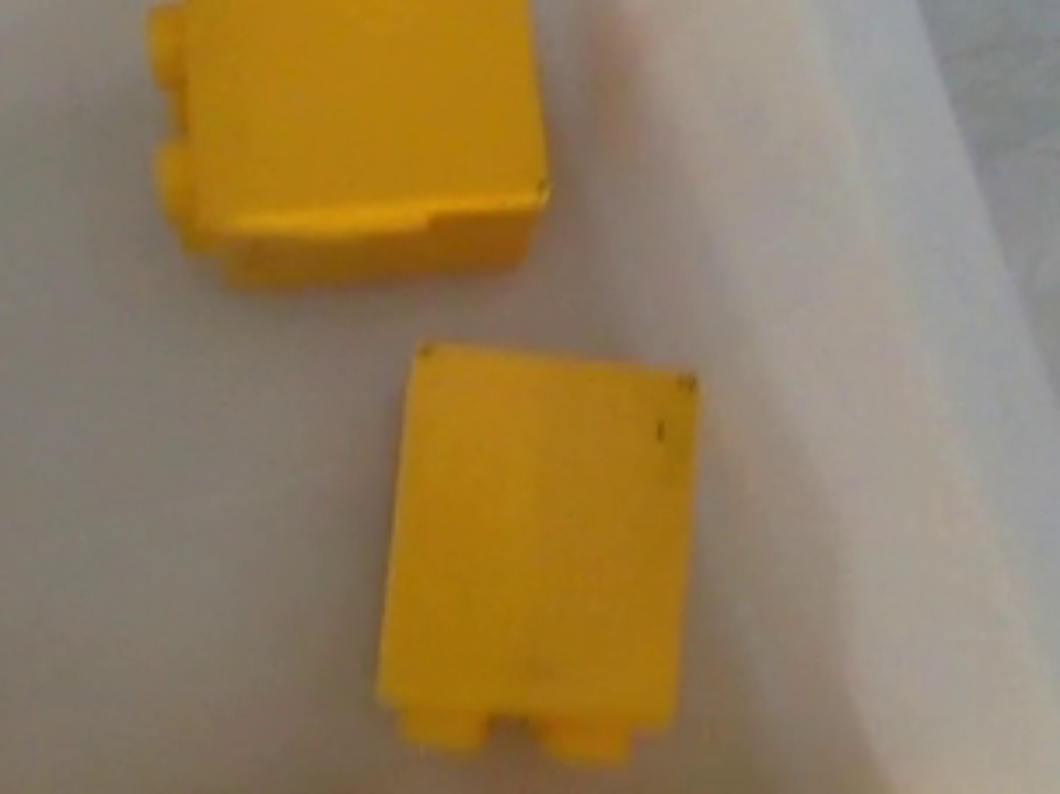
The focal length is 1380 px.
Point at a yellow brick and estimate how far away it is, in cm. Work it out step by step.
Position in the image: (351, 85)
Opposite edges: (171, 125), (537, 94)
Span in pixels = √((537 − 171)² + (125 − 94)²) = 367 px
Real span ≈ 4.1 cm
Depth = focal length × real span / span in pixels = 1380 × 4.1 / 367 = 15.4 cm
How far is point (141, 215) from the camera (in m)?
0.18
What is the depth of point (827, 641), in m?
0.15
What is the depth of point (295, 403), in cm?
17.8
